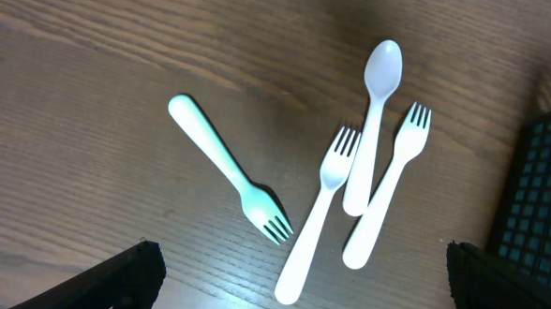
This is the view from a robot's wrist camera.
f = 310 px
**Question:** What distance separates the white spoon at (384, 65) from the camera? (in millimetres)
**Answer:** 271 millimeters

**Question:** How far must I translate sideways so my jaws align with the black container at (544, 238)? (in millimetres)
**Answer:** right 172 millimeters

**Question:** Left or right: where is the white spoon at (384, 65) relative to the jaws?
**Answer:** right

**Question:** Going 200 millimeters along the direction the fingers point: short of the black container at (544, 238) still?
**Answer:** no

